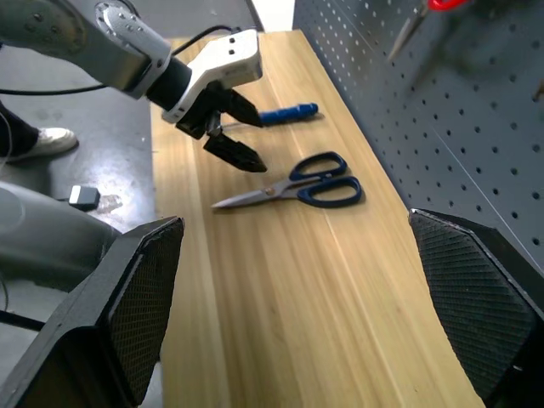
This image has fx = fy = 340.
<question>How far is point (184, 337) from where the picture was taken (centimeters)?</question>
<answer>30.5 cm.</answer>
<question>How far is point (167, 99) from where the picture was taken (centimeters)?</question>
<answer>32.2 cm.</answer>
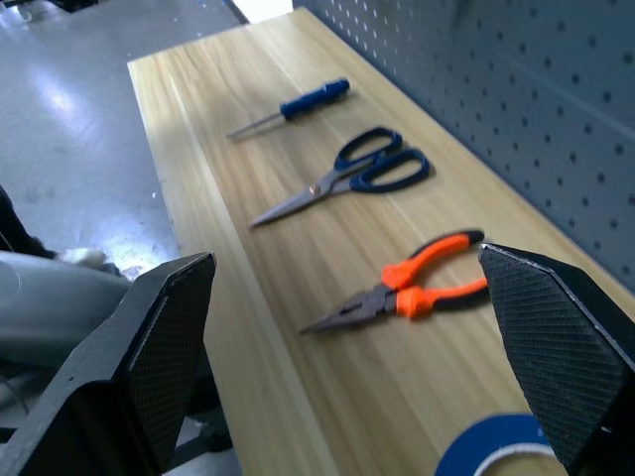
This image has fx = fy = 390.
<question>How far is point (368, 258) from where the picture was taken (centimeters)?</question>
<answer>32.2 cm.</answer>
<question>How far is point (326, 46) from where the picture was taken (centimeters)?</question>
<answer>54.7 cm.</answer>
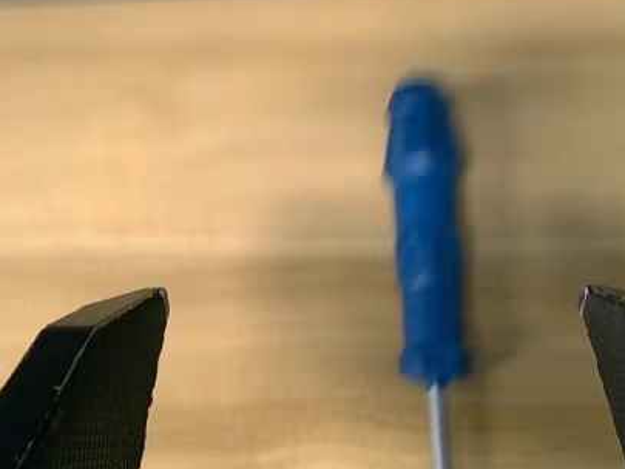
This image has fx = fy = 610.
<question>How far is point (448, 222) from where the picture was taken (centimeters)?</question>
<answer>17.3 cm.</answer>
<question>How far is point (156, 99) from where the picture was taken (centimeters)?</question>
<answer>21.2 cm.</answer>
